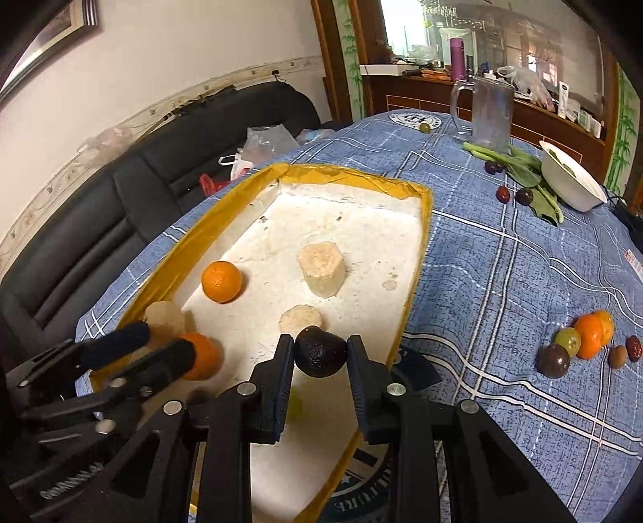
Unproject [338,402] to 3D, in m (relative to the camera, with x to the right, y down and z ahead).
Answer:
(0.012, 0.076, 0.137)

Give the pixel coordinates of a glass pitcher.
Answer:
(490,113)

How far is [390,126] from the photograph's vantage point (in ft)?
1.426

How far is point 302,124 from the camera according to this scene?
1086 millimetres

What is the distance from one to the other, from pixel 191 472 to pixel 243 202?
24.7 centimetres

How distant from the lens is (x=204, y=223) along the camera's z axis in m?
0.213

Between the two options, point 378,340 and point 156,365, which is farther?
point 378,340

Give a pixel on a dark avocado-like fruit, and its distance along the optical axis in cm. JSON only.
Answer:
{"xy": [320, 351], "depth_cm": 11.0}

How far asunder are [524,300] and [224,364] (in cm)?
24.7

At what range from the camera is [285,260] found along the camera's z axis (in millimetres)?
224

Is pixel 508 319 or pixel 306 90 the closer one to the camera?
pixel 508 319

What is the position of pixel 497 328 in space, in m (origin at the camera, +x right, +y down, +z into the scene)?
(0.133, 0.037, 0.145)

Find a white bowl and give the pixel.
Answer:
[571,181]

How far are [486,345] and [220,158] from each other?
3.391 ft

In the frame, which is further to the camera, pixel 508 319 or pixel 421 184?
pixel 421 184

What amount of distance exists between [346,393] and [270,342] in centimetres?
6.6

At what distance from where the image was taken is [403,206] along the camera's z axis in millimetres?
227

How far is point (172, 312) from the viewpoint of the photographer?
0.165 metres

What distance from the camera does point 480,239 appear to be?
0.201 metres

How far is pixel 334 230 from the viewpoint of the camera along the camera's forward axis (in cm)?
23.9
